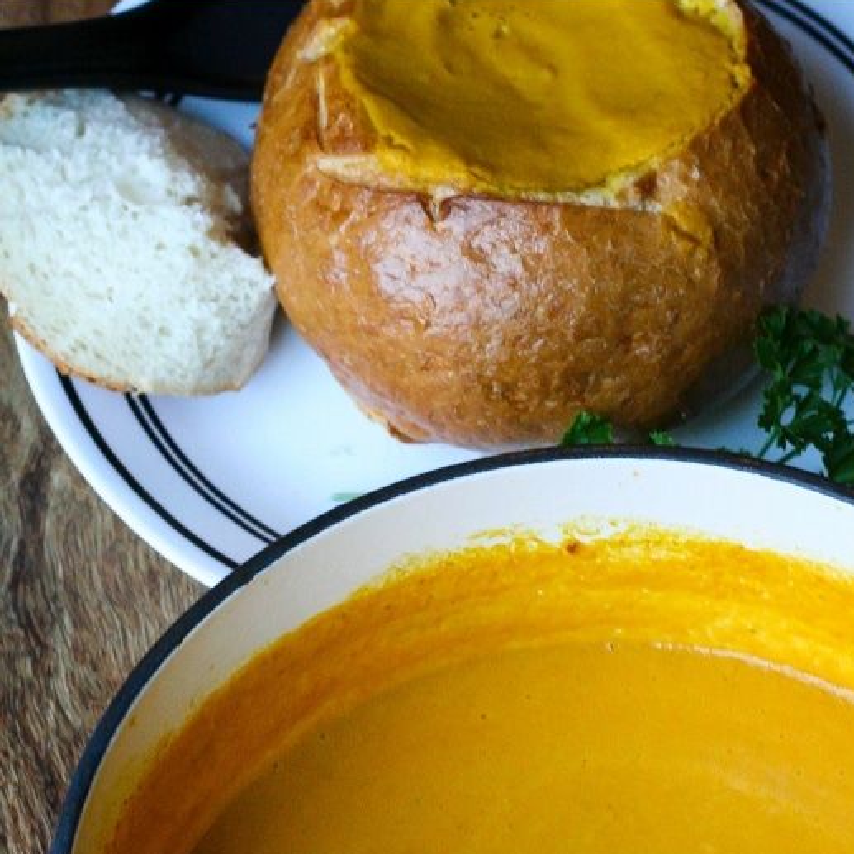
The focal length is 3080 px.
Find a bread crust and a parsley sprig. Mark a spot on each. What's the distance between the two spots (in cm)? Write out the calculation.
Bread crust: at (532, 261), depth ≈ 76.1 cm
Parsley sprig: at (826, 402), depth ≈ 78.2 cm
Gap across the image ≈ 8.1 cm
Depth gap = 78.2 − 76.1 = 2.1 cm
Straight-line distance = √(gap across the image² + depth gap²) = √(8.1² + 2.1²) = 8.4 cm
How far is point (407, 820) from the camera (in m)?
0.693
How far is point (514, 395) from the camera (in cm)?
78.3
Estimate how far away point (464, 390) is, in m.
0.782
